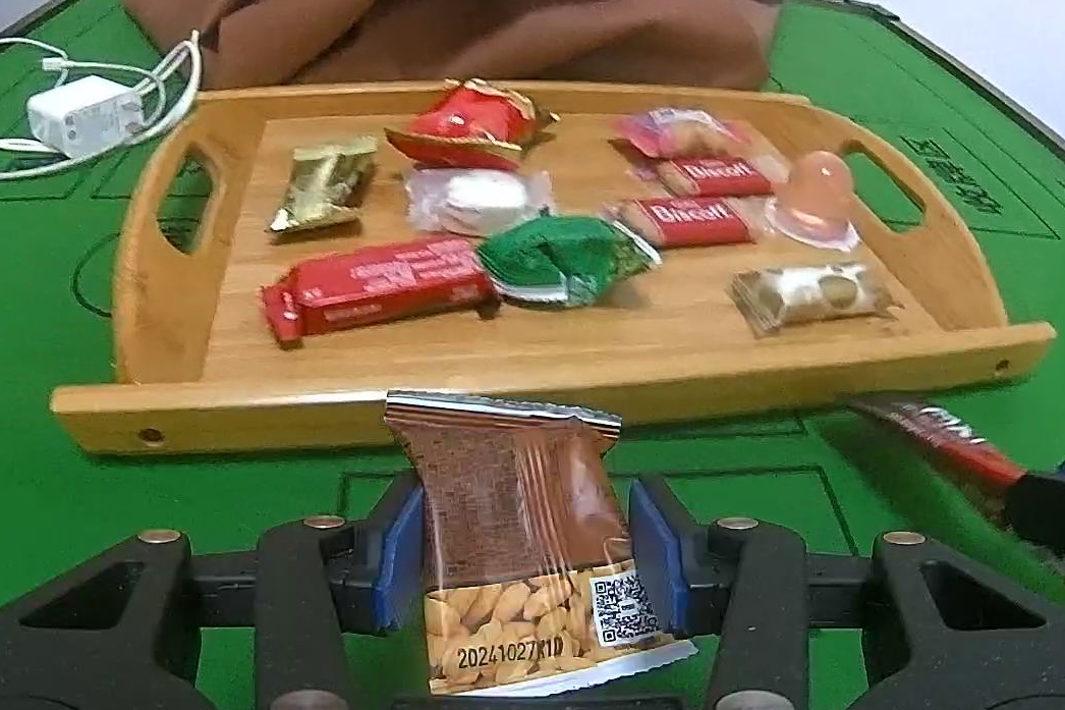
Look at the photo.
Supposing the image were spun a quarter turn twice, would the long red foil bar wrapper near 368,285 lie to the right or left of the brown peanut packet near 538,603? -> right
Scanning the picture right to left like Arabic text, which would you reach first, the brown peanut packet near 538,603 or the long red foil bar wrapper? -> the brown peanut packet
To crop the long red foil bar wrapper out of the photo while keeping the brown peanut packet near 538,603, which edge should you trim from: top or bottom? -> top
